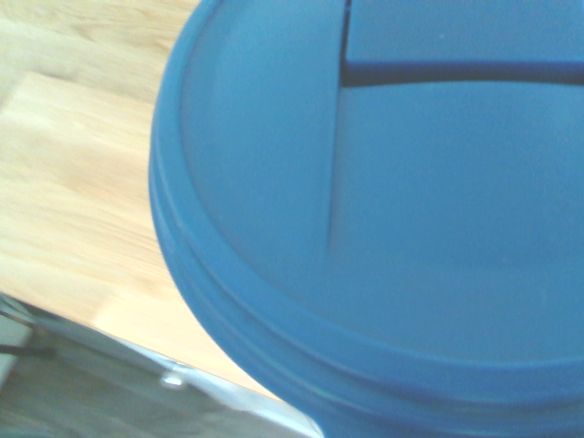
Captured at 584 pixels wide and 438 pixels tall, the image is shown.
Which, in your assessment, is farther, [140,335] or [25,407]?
[25,407]

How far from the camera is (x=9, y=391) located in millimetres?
1346

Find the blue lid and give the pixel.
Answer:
(383, 211)

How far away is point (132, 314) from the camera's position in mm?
432

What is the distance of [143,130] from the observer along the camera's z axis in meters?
0.497

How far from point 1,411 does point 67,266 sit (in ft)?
3.613

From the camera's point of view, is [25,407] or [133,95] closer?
[133,95]

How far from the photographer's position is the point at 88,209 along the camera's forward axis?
0.471m

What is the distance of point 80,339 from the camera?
1.378m

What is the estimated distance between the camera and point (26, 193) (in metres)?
0.483

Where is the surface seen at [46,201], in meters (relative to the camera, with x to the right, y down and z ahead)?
(-0.211, -0.011, 0.478)

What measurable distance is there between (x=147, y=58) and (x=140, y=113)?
62mm

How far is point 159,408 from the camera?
1300 mm

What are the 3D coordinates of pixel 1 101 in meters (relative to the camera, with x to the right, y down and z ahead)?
(-0.274, -0.106, 0.524)

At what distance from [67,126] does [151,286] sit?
0.585 ft

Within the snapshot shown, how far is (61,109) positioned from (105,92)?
42 mm

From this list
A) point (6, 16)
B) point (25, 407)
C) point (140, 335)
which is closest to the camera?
point (140, 335)

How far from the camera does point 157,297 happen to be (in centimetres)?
43.5
